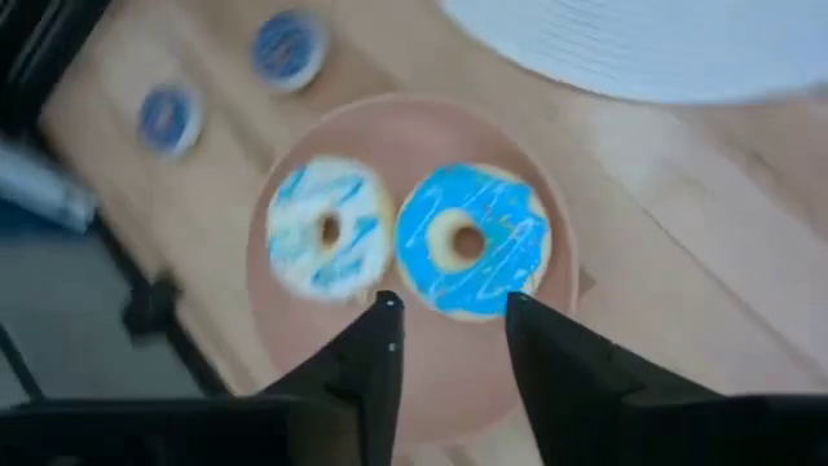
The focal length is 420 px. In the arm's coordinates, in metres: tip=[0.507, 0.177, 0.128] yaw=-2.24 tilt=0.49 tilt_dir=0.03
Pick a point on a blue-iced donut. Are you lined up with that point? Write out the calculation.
Blue-iced donut: pixel (472, 256)
Going straight down, the gripper lands at: (501, 276)
Gap right in the image ≈ -0.015 m
Gap up in the image ≈ 0.009 m
Image right, in the arm's axes = (cos(yaw), sin(yaw)) = (cos(-2.24), sin(-2.24)) = (-0.620, -0.784)
Image up, in the arm's axes = (-sin(yaw), cos(yaw)) = (0.784, -0.620)
Move = gap right × image right + gap up × image up = -0.015 × (-0.620, -0.784) + 0.009 × (0.784, -0.620) = (0.016, 0.006) m
New position = tip + move = (0.507, 0.177) + (0.016, 0.006) = (0.523, 0.183) m
Distance to move = √(0.016² + 0.006²) = 0.017 m
Lined up (within 0.02 m)? 0.017 < 0.02, so yes
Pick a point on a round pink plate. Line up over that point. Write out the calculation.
Round pink plate: pixel (456, 376)
Going straight down, the gripper lands at: (501, 276)
Gap right in the image ≈ -0.028 m
Gap up in the image ≈ -0.058 m
Image right, in the arm's axes = (cos(yaw), sin(yaw)) = (cos(-2.24), sin(-2.24)) = (-0.620, -0.784)
Image up, in the arm's axes = (-sin(yaw), cos(yaw)) = (0.784, -0.620)
Move = gap right × image right + gap up × image up = -0.028 × (-0.620, -0.784) + (-0.058) × (0.784, -0.620) = (-0.028, 0.058) m
New position = tip + move = (0.507, 0.177) + (-0.028, 0.058) = (0.479, 0.235) m
Distance to move = √((-0.028)² + 0.058²) = 0.064 m
Lined up to begin with (within 0.02 m)? 0.064 ≥ 0.02, so no
